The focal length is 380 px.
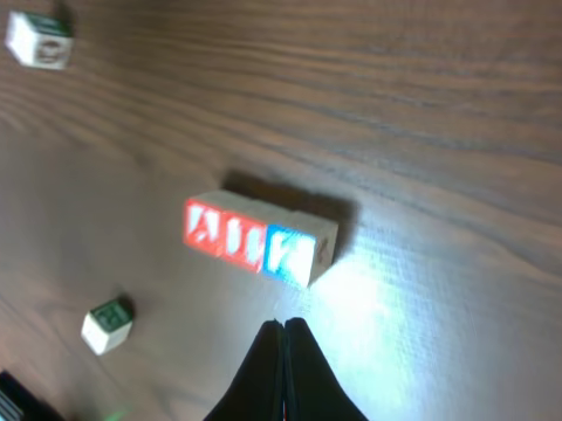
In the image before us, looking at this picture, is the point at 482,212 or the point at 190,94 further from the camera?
the point at 190,94

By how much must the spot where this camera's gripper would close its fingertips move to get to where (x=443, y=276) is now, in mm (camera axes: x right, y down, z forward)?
(83, -1, 98)

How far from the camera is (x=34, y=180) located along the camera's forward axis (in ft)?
1.284

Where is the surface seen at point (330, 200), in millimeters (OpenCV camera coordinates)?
(28, -6, 217)

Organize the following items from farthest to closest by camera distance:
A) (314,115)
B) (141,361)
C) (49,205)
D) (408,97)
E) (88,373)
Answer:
(88,373), (49,205), (141,361), (314,115), (408,97)

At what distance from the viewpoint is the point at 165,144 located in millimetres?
277

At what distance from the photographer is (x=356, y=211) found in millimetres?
210

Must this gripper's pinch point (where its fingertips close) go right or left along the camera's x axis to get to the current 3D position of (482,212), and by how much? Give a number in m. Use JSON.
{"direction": "right", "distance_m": 0.095}

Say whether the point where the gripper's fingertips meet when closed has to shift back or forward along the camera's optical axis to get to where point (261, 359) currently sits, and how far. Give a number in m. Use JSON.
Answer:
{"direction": "back", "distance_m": 0.022}

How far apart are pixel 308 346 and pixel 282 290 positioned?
6.84 inches

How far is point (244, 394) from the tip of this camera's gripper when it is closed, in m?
0.034

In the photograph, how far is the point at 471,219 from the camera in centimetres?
18.0

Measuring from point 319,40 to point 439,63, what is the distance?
63 millimetres

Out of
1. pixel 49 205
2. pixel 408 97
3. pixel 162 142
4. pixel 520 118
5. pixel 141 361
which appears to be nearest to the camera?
pixel 520 118

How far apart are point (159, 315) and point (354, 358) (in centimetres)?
17.8

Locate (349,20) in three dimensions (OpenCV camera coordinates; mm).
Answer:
(34, -95, 189)

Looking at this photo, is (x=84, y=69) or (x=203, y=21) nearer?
(x=203, y=21)

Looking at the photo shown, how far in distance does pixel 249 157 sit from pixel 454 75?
12.3 centimetres

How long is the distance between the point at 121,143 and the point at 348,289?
0.211 meters

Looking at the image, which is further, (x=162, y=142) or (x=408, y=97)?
(x=162, y=142)

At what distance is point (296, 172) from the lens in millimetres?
224

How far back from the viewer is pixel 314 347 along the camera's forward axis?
0.079 m

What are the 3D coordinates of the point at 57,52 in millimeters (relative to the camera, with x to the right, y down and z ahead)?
(-182, -130, 306)

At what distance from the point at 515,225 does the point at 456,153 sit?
4.1 centimetres

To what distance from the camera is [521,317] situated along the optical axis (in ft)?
0.585

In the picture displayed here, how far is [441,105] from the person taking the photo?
17.6 centimetres

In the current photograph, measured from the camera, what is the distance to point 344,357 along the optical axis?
237 millimetres
